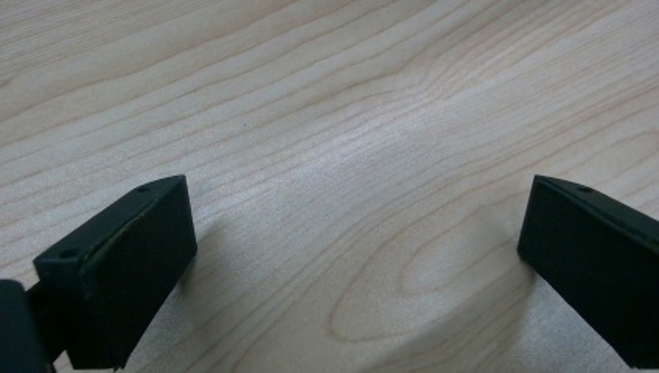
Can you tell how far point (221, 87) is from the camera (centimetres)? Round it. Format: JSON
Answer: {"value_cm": 16}
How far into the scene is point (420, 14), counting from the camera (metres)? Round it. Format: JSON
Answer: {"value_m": 0.18}
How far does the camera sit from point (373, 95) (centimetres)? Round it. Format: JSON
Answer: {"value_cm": 16}
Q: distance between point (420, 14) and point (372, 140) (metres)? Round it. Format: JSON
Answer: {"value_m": 0.08}
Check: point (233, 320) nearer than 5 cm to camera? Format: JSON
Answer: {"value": false}
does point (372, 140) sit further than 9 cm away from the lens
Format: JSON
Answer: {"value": true}
